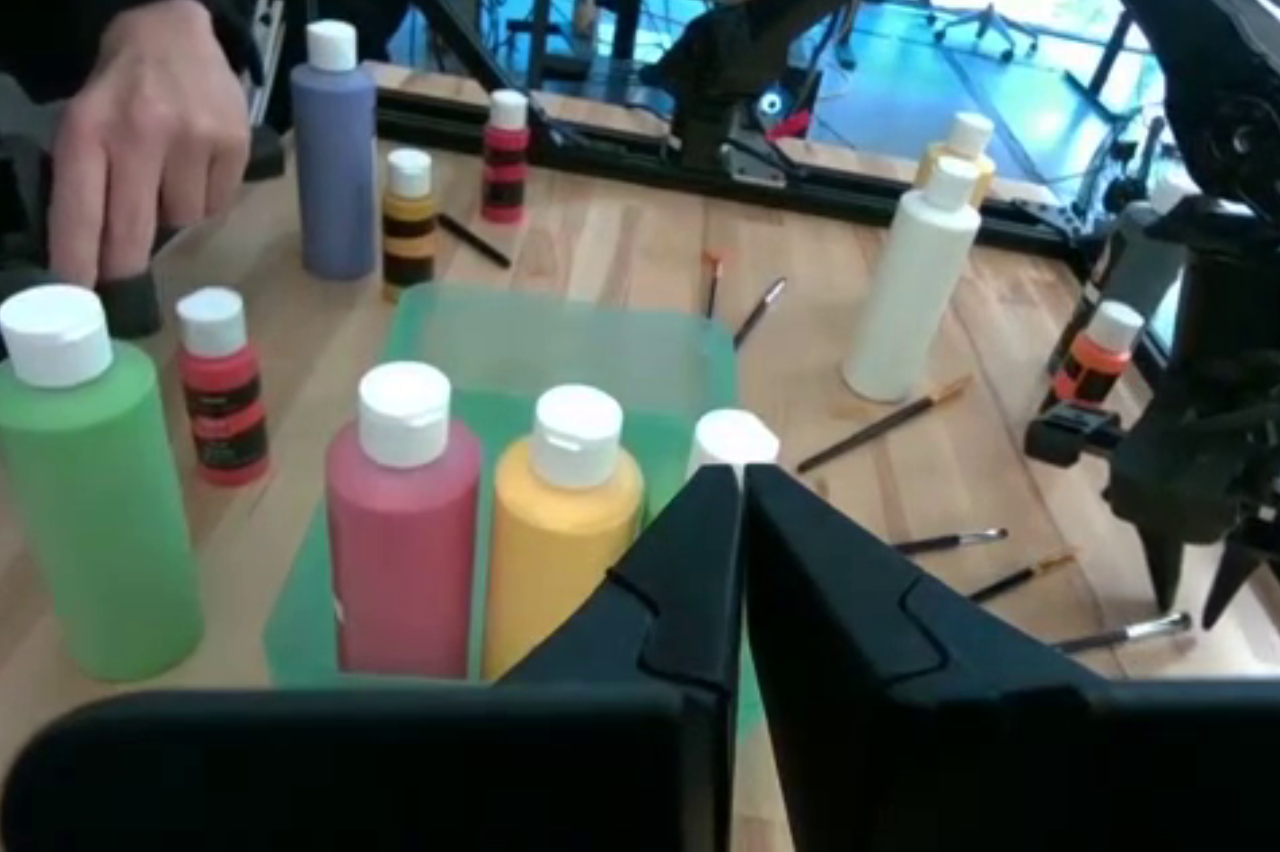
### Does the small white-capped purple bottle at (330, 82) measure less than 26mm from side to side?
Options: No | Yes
No

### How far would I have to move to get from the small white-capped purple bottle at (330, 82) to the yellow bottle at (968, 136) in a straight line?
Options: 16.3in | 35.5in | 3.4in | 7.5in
16.3in

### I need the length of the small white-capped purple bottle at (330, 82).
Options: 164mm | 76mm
164mm

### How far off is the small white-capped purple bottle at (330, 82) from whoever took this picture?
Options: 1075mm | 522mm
522mm

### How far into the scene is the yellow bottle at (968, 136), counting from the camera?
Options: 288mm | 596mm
596mm

